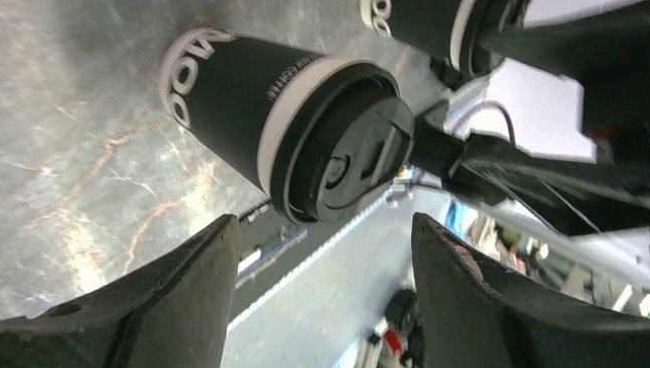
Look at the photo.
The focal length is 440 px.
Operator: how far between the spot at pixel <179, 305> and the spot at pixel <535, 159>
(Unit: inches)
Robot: 7.6 in
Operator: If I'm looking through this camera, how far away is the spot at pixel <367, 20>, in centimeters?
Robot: 38.2 cm
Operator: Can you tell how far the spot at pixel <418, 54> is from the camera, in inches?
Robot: 20.2 in
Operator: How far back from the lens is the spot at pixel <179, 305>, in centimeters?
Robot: 8.8 cm
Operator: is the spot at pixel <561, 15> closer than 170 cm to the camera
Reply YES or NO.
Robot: YES
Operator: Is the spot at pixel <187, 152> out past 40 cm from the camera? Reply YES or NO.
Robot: NO
